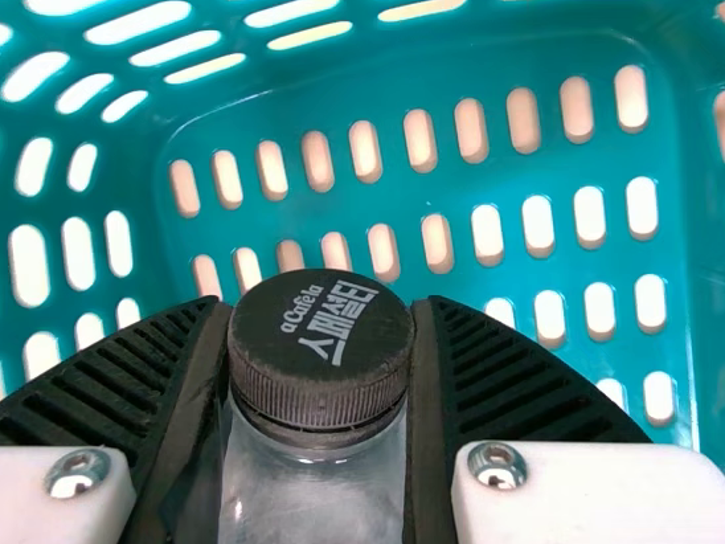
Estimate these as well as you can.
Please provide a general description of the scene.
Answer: The photograph looks into a teal plastic basket perforated with rows of elongated slots. In the foreground, a gripper with black ribbed fingers and white mounts holds a clear bottle with a black cap bearing white lettering.
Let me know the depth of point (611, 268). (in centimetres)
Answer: 18.7 cm.
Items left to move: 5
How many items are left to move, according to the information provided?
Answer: There are 5 items left to move.
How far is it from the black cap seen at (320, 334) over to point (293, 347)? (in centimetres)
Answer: 0.7 cm.
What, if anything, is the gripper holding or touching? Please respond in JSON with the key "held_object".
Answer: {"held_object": "clear bottle with a black cap"}
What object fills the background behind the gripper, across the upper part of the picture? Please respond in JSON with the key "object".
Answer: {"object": "teal basket with elongated slots"}
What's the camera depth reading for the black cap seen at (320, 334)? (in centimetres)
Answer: 10.8 cm.
